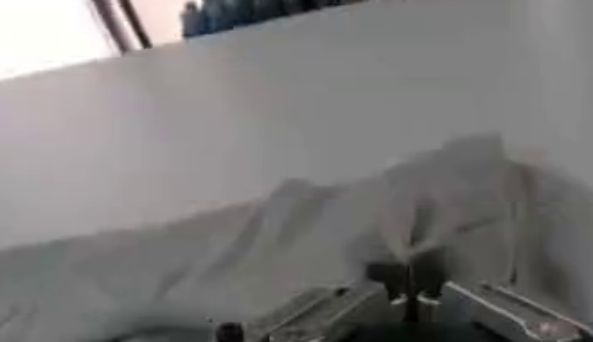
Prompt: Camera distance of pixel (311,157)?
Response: 39.4cm

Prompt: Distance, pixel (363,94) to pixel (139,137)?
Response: 19.6cm

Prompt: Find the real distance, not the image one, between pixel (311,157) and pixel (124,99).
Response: 27.3cm

